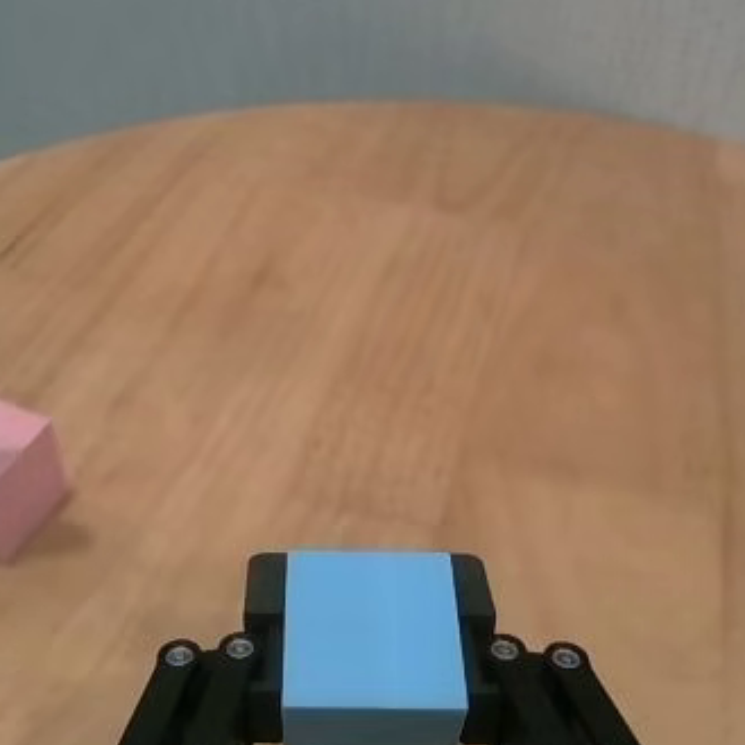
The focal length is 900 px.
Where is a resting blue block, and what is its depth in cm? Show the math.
Pixel: (374, 632)
Opposite edges: (286, 654), (460, 654)
Apparent size = 460 - 286 = 174 px
Real size ≈ 2.7 cm
Distance from the camera = focal length · real size / apparent size = 900 · 2.7 / 174 = 14.0 cm
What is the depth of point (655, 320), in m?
0.321
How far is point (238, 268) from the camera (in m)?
0.347
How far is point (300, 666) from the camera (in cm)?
13.6
